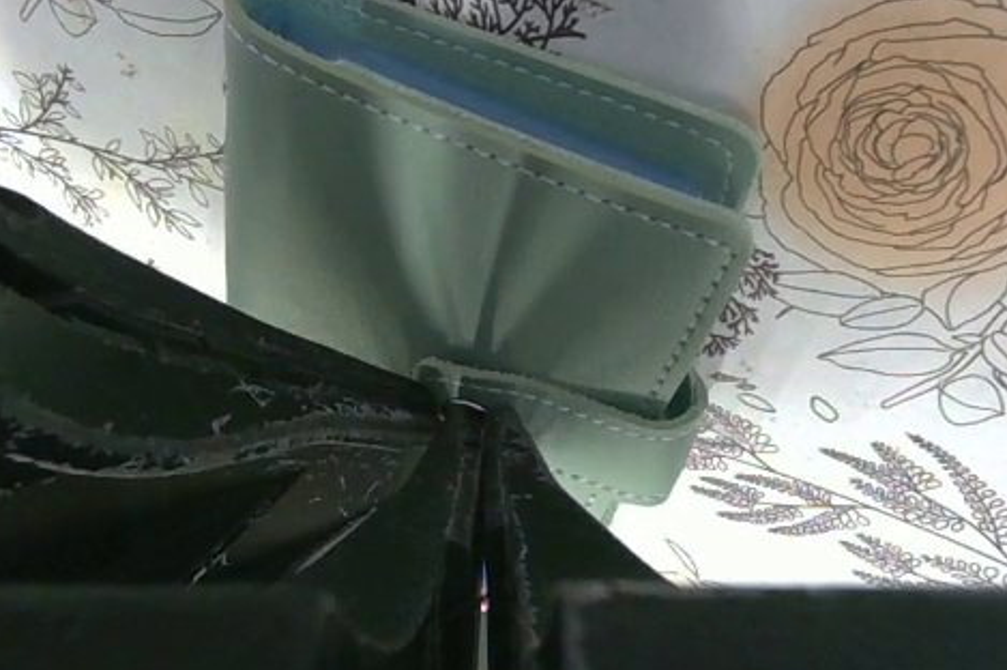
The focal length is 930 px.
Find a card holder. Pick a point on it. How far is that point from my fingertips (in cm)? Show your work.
Where the fingertips would meet: pixel (484, 428), depth ≈ 14.9 cm
Card holder: pixel (490, 232), depth ≈ 12.5 cm
Forward = object depth - fingertip depth = 12.5 - 14.9 = -2.4 cm
Right of the fingertips ≈ 0.1 cm
Down from the fingertips ≈ -2.9 cm
Distance = √(forward² + right² + down²) = √((-2.4)² + 0.1² + (-2.9)²) = 3.8 cm
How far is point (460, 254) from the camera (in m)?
0.129
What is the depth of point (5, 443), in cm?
6.4
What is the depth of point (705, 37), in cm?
11.5
